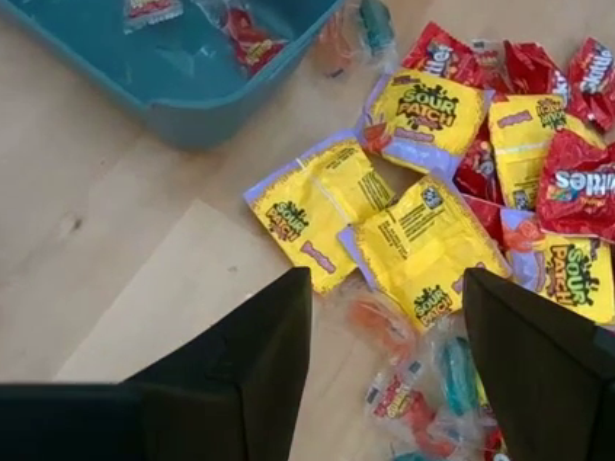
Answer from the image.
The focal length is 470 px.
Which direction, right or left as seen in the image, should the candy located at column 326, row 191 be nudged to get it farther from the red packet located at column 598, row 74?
left
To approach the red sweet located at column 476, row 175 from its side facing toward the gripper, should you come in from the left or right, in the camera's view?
left
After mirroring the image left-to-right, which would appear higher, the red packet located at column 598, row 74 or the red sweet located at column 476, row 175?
the red packet
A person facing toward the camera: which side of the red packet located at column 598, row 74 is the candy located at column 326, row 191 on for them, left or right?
right
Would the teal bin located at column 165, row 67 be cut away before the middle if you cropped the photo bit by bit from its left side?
yes
